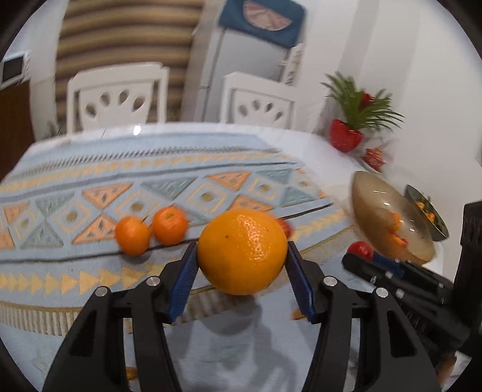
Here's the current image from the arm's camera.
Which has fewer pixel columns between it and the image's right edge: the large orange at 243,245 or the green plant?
the green plant
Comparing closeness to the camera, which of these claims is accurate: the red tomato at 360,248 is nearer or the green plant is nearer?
the red tomato is nearer
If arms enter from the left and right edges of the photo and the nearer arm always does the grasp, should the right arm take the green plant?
yes
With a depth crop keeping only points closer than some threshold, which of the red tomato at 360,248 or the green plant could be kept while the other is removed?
the red tomato
